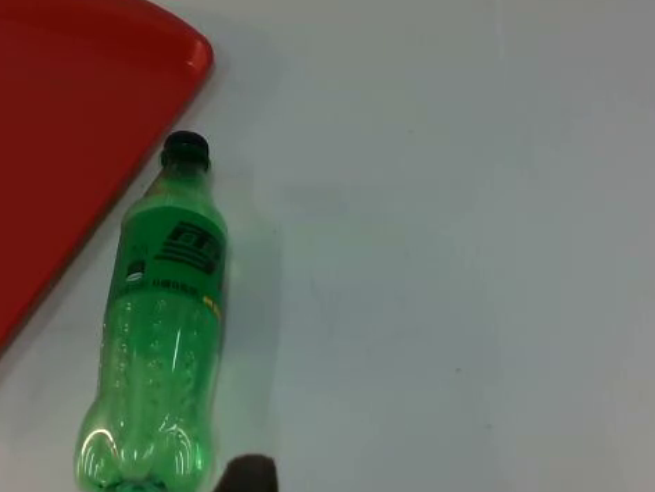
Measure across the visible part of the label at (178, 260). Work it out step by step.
True span ≈ 5.6 cm
Endpoints: (119, 252), (222, 266)
Span in the image = √((222 - 119)² + (266 - 252)²) = 104 px
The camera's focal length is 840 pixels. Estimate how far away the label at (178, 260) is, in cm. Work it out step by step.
Depth = focal length × true span / span in the image = 840 × 5.6 / 104 = 45.2 cm
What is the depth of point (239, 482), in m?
0.105
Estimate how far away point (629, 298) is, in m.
0.490
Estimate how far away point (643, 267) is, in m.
0.504
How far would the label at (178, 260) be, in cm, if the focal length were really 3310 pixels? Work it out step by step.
Depth = focal length × true span / span in the image = 3310 × 5.6 / 104 = 178.2 cm
